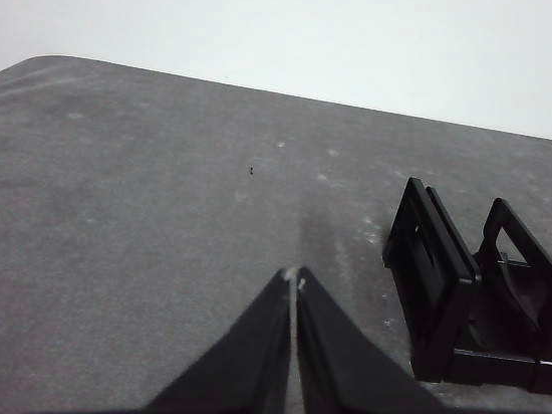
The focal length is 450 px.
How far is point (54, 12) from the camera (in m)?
0.673
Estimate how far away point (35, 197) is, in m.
0.369
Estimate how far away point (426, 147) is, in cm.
62.1
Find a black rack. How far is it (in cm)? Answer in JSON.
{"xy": [492, 319], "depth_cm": 33.0}
